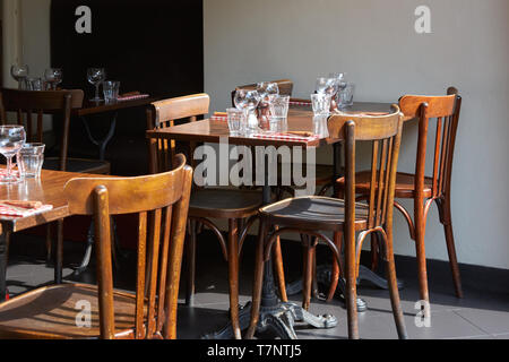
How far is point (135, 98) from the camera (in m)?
4.699
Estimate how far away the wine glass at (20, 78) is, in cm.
487.1
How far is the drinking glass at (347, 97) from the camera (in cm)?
377.1
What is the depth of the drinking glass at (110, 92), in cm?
455.5
